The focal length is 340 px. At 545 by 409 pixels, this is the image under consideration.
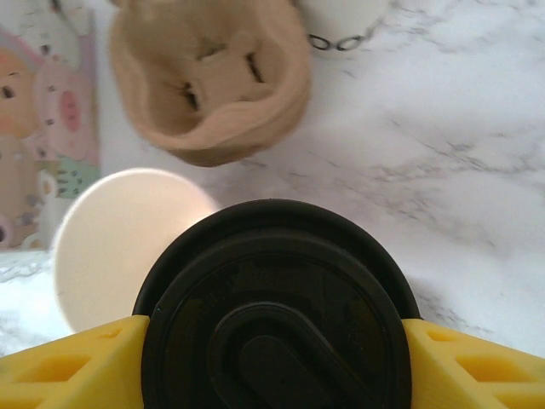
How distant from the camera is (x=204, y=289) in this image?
0.275 feet

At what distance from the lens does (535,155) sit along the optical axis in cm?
23.0

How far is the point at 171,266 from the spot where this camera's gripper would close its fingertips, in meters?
0.034

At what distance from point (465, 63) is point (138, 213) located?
0.245 m

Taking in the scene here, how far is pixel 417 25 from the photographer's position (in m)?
0.250

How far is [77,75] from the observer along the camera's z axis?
0.834ft

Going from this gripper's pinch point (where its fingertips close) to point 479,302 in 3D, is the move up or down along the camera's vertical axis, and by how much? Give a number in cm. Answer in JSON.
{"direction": "down", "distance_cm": 3.0}

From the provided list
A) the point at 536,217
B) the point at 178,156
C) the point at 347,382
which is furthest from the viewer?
the point at 536,217

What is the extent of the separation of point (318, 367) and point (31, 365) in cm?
6.2

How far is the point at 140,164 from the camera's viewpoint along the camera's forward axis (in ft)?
0.887

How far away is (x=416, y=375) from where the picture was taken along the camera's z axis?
0.080 metres

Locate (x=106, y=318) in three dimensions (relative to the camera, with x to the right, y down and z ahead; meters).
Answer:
(-0.082, 0.055, 0.164)

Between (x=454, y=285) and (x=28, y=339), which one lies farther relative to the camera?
(x=28, y=339)

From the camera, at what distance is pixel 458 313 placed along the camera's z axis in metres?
0.228

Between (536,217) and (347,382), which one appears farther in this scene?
(536,217)

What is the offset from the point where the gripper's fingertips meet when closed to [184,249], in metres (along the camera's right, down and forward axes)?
(-0.025, -0.024, 0.001)

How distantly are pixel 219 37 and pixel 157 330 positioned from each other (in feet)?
0.645

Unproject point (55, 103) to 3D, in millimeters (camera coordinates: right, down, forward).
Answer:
(-149, -71, 228)

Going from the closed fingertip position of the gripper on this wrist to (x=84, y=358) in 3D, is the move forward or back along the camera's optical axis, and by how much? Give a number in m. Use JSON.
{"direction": "back", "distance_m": 0.024}

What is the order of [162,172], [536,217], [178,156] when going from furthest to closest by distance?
[536,217]
[178,156]
[162,172]

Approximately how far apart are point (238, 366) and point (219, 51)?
0.669 feet

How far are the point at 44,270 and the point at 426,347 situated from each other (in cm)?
29.8

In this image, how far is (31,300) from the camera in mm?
272

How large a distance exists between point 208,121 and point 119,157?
0.436 ft

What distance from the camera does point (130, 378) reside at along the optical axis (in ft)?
0.263

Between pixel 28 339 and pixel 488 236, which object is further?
pixel 28 339

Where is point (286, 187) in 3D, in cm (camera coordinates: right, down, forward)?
(1.0, -1.4, 25.2)
